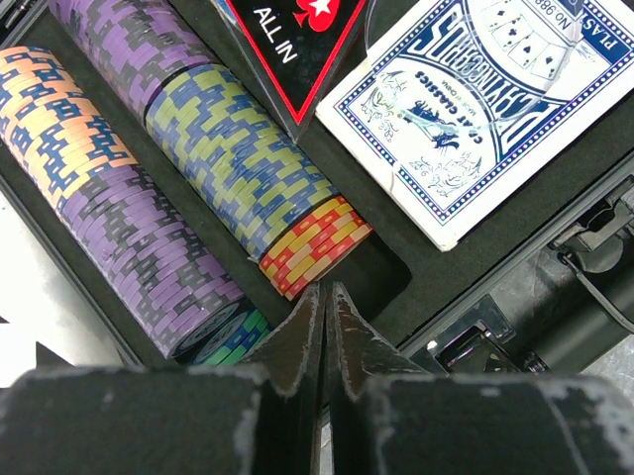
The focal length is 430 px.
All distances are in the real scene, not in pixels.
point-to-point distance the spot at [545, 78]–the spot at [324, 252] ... 86 millimetres
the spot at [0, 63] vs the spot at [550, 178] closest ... the spot at [550, 178]
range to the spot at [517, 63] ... 129 millimetres
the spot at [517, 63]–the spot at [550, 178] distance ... 38 millimetres
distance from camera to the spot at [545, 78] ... 127 millimetres
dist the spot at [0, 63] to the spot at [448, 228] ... 180 millimetres
